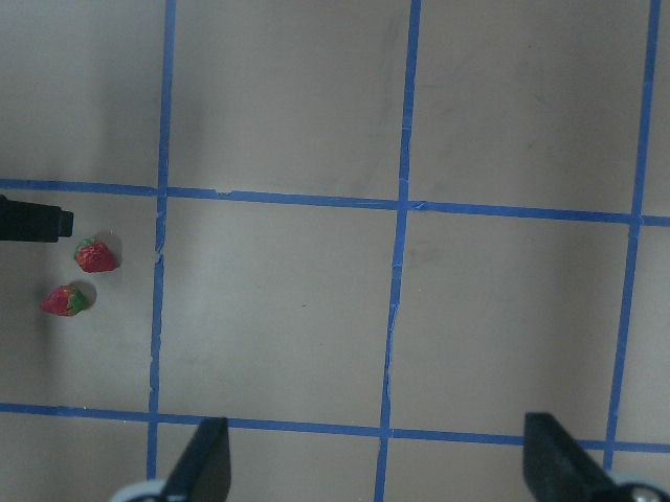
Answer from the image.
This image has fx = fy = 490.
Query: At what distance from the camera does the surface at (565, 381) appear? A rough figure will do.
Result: The surface at (565, 381) sits about 501 millimetres away.
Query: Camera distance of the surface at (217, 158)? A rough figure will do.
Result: The surface at (217, 158) sits about 487 millimetres away.
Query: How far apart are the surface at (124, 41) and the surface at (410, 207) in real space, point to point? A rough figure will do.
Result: The distance is about 329 millimetres.
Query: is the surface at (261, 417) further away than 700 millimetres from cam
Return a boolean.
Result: false
